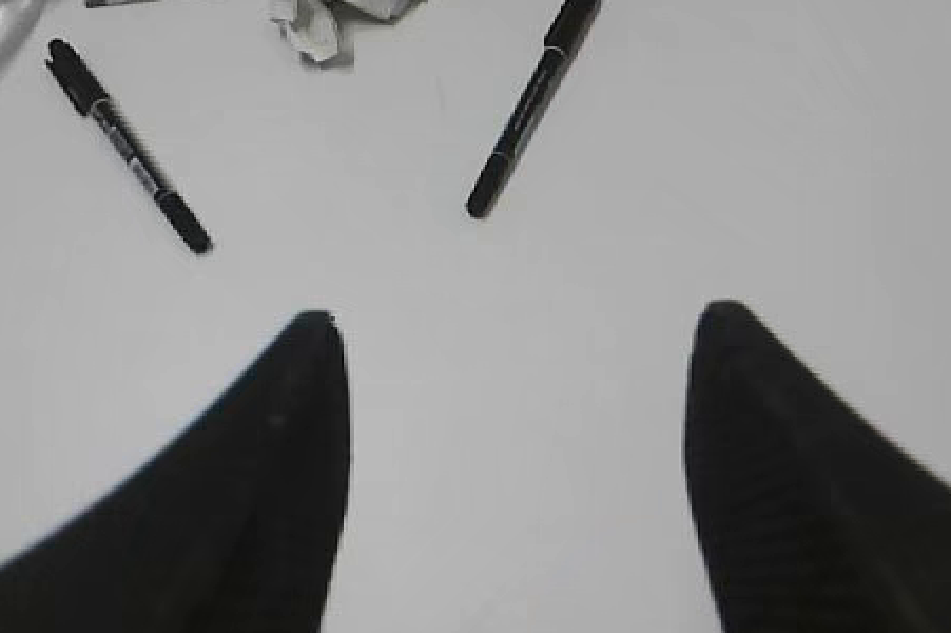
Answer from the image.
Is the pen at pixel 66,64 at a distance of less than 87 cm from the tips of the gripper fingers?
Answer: Yes
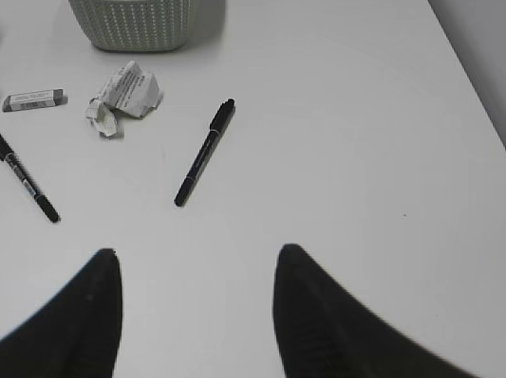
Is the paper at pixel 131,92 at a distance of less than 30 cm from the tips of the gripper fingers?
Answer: No
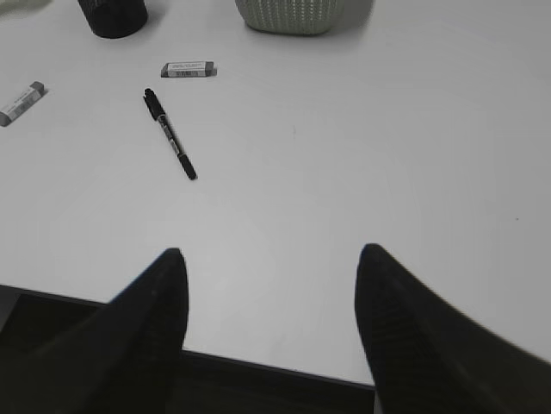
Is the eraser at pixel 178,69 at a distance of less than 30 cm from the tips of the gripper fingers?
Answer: No
